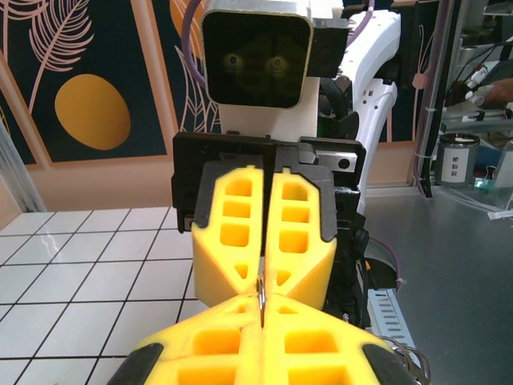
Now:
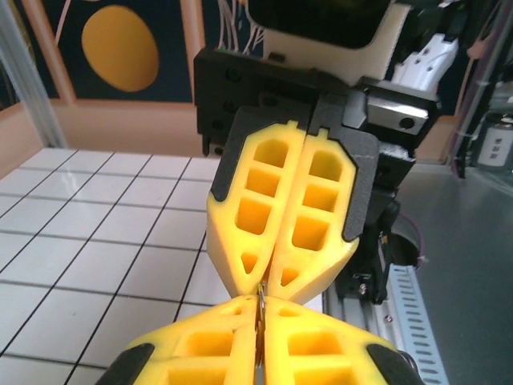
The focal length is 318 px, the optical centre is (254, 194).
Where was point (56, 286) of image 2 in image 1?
[36, 357]
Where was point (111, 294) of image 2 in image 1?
[95, 357]
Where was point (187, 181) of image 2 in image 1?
[166, 231]
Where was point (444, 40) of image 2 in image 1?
[383, 83]
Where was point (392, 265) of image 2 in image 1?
[372, 291]
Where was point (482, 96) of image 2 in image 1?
[432, 121]
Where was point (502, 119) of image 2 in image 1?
[456, 138]
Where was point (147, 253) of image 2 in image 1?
[132, 306]
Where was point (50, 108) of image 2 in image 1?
[26, 174]
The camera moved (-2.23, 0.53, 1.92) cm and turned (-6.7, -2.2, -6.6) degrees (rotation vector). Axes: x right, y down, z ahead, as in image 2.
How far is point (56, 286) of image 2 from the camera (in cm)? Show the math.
In image 1: (36, 357)
Lens distortion: small
Without the rotation = (36, 357) rotated by (6.7, 2.2, 6.6) degrees = (49, 286)
Shift in x = 49 - 56 = -7 px, too small to triangulate
Estimated depth ≈ 47.0 cm
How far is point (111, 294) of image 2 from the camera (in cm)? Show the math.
In image 1: (95, 357)
Lens distortion: small
Without the rotation = (95, 357) rotated by (6.7, 2.2, 6.6) degrees = (103, 293)
Shift in x = 103 - 111 = -8 px, too small to triangulate
Estimated depth ≈ 45.9 cm
